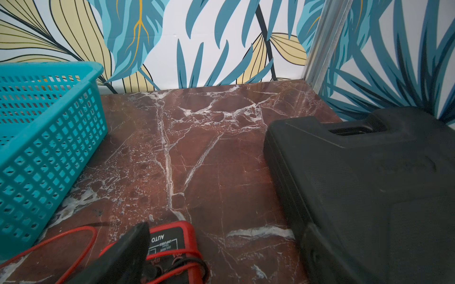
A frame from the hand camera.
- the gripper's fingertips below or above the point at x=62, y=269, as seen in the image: above
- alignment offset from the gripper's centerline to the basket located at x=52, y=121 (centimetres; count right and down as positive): (-17.5, -3.1)
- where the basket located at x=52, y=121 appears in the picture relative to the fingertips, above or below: above
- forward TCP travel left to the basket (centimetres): 8.9
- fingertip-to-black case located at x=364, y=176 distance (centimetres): 15.2
